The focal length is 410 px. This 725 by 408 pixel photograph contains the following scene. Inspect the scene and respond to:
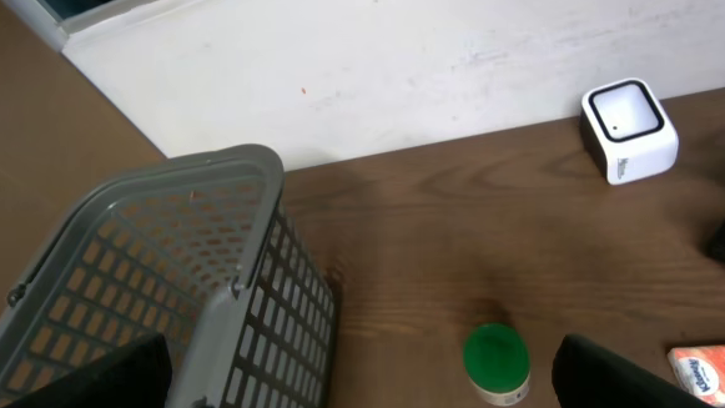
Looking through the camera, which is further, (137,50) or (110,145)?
(110,145)

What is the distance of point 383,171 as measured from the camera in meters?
0.734

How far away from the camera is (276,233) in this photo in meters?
0.404

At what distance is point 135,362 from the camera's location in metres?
0.083

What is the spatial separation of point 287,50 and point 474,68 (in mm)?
285

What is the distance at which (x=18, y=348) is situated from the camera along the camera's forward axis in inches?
15.51

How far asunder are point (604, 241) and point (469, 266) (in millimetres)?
174

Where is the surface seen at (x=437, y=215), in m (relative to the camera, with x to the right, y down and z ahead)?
(0.117, 0.018, 0.639)

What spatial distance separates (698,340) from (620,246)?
12.9cm

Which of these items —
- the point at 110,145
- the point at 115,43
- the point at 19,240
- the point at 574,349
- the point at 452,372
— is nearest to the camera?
the point at 574,349

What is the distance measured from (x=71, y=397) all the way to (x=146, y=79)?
0.737 m

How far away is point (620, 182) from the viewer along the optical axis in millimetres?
564

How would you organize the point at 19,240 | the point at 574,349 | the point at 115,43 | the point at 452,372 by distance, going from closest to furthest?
the point at 574,349 → the point at 452,372 → the point at 19,240 → the point at 115,43

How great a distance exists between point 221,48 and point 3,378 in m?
0.496

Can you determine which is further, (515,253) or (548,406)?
(515,253)

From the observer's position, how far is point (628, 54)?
57.7 centimetres

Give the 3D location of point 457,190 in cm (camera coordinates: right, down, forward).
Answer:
(15.2, -2.2, 65.4)

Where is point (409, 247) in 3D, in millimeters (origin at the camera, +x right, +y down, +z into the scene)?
(72, 67, 619)

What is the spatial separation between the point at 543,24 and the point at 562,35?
0.111 feet

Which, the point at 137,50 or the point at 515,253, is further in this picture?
the point at 137,50

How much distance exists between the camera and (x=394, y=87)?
65.5cm

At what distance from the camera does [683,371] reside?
39.5 cm

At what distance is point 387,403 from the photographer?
0.493m
